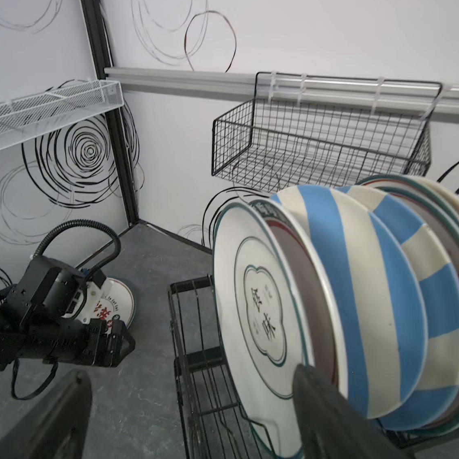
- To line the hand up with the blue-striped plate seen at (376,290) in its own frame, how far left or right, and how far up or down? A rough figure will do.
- right: 13 cm; down: 4 cm
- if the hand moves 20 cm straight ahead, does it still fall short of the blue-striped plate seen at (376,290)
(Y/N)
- N
